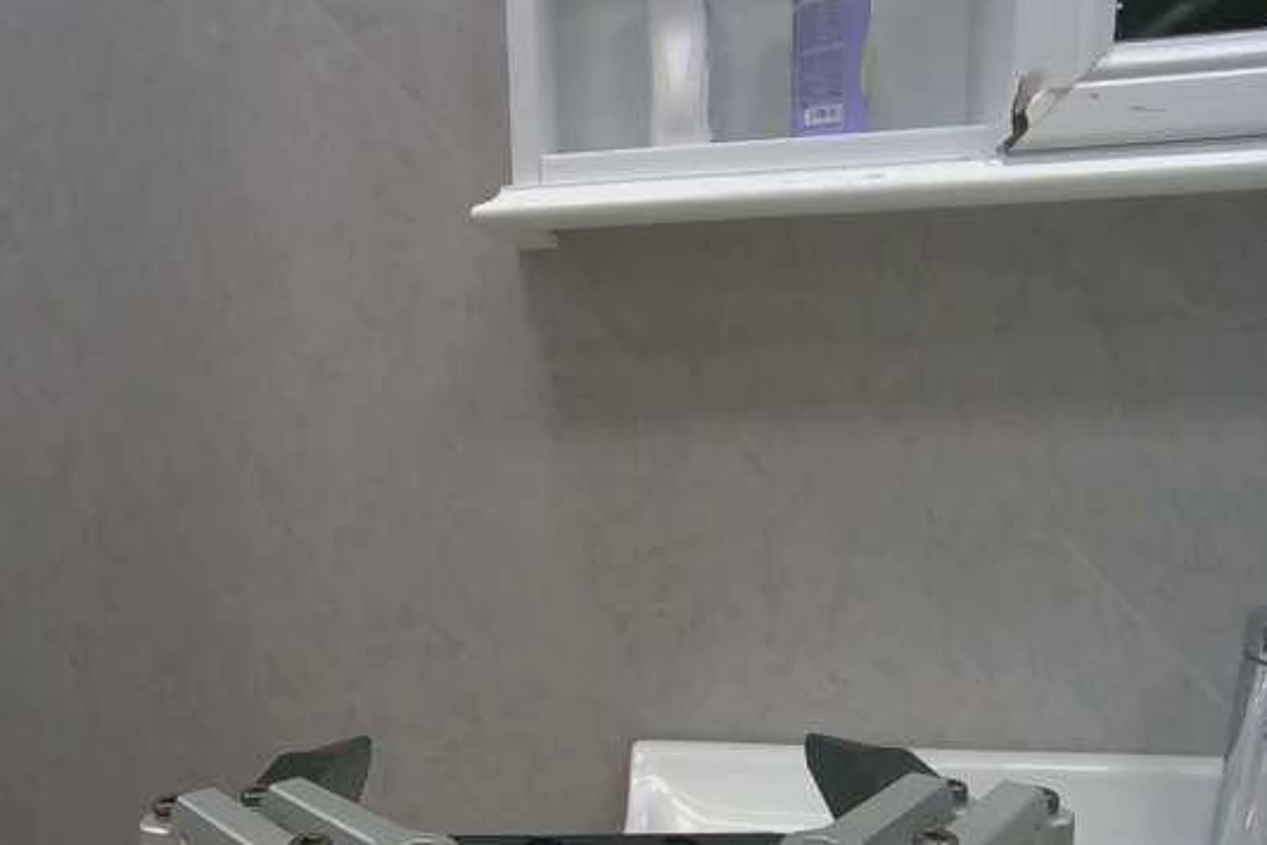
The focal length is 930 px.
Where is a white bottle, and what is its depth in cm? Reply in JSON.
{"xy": [684, 53], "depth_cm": 54.5}
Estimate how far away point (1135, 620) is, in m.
0.631
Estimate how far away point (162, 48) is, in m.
0.675
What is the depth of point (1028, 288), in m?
0.603
